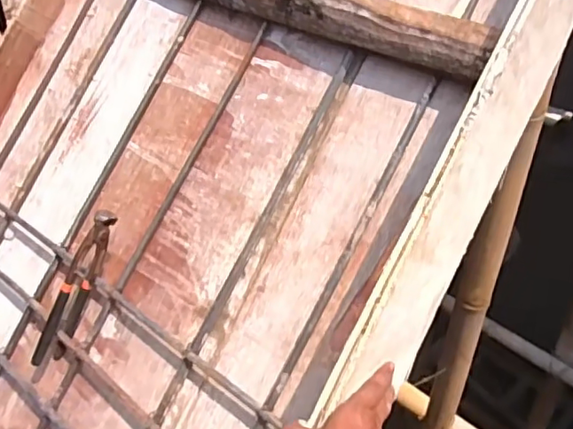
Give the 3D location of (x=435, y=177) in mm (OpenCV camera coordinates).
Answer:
(134, -34, 510)

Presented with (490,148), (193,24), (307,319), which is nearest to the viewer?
(490,148)

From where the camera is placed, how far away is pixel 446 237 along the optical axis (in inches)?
22.18

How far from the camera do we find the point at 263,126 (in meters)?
0.758

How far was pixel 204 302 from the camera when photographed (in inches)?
28.95

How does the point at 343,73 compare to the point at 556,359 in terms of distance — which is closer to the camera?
the point at 343,73

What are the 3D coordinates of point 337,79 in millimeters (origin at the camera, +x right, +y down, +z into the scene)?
(65, -172, 710)

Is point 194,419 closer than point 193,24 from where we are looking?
Yes

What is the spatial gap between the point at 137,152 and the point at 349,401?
513mm

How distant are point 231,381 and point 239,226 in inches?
7.27

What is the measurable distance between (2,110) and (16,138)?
0.085m

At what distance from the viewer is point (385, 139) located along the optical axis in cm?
66.5

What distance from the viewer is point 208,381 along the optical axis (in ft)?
2.307

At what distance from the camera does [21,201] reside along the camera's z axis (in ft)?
3.136

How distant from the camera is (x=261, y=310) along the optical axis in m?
0.698

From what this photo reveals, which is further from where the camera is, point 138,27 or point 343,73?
point 138,27

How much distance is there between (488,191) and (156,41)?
0.575 meters

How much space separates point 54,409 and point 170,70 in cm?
49.9

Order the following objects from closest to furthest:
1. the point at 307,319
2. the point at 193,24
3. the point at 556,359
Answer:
the point at 307,319 → the point at 193,24 → the point at 556,359

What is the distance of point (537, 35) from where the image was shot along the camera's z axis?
1.791 ft

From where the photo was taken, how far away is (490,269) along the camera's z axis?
124.3cm

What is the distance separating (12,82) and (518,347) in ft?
6.499

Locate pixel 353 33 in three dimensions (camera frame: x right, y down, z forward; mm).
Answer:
(80, -217, 666)
